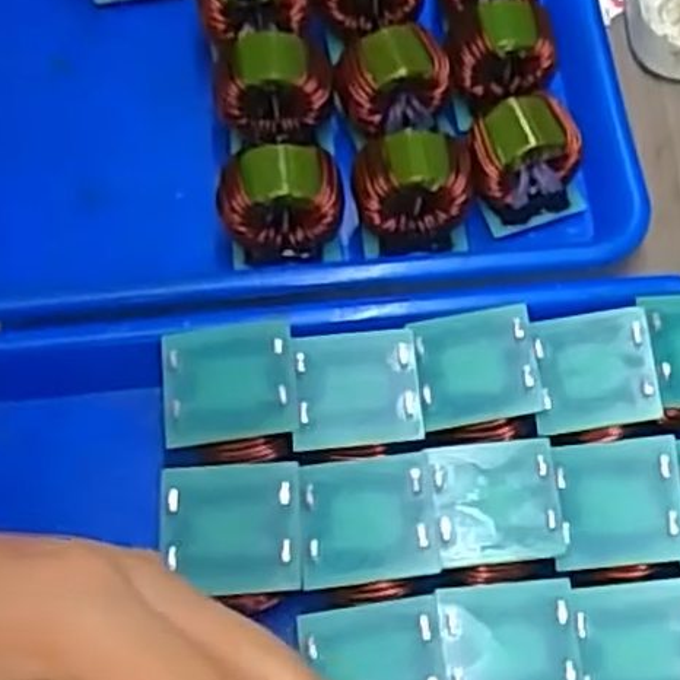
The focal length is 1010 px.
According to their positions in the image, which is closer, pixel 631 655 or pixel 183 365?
pixel 631 655

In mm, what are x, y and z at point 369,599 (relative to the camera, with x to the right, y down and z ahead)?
(10, 88, 343)

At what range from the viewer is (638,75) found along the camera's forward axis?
506 millimetres

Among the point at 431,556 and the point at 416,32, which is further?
the point at 416,32

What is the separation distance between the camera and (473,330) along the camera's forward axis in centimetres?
38.3

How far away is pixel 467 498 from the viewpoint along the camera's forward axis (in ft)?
1.165

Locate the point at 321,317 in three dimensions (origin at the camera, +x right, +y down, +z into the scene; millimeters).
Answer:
(-6, -9, 407)

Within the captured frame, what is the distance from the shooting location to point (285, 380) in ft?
1.230

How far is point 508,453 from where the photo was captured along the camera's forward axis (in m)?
0.363

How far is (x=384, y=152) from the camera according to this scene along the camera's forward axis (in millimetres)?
412

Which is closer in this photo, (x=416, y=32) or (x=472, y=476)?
(x=472, y=476)

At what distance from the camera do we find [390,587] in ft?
1.128

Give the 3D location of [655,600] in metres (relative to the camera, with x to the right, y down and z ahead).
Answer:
(0.107, 0.089, 0.331)

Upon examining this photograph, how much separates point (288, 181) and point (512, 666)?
8.05 inches

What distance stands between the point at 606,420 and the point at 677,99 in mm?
207

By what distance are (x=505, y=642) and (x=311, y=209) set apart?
0.187 metres

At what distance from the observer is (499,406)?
0.366 m

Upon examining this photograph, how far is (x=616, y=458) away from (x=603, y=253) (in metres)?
0.101

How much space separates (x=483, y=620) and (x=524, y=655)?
18 millimetres

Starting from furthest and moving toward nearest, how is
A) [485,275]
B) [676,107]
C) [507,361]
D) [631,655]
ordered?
[676,107] > [485,275] > [507,361] > [631,655]

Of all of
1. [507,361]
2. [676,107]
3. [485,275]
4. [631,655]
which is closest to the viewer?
[631,655]

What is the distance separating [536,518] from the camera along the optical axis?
0.349 metres

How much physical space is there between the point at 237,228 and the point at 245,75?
68mm
